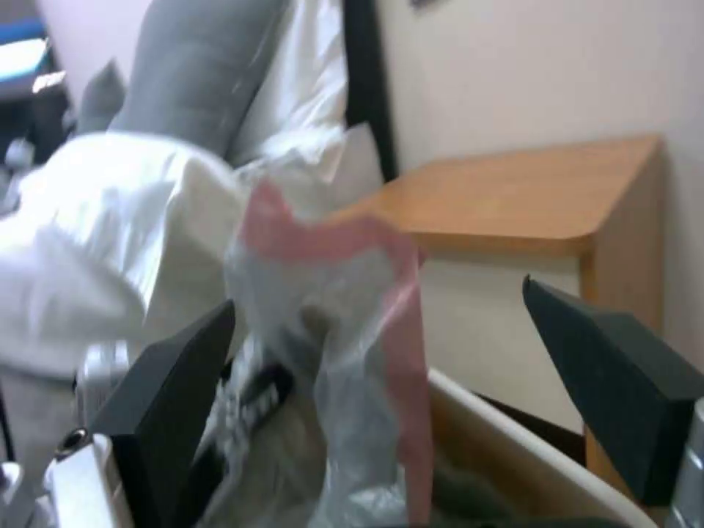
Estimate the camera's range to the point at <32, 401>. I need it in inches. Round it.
15 in

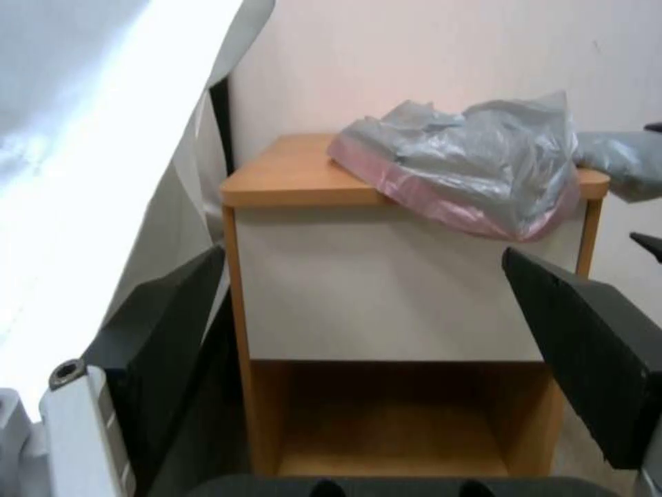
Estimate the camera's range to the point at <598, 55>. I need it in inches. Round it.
23 in

